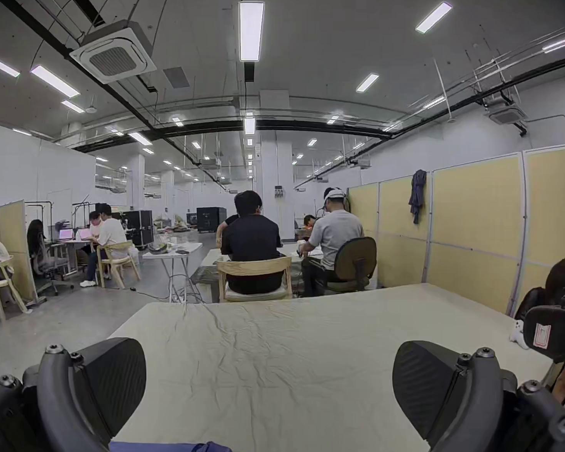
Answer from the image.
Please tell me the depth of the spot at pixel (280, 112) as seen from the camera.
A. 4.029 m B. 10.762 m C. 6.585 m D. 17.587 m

C

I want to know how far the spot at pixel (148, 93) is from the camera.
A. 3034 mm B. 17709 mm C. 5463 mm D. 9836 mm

C

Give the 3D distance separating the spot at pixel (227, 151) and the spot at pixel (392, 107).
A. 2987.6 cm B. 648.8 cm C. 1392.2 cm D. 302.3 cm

B

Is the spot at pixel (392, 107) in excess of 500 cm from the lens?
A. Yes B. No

A

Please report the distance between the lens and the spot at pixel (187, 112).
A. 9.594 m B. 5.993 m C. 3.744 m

B

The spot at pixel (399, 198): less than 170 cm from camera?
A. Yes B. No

B

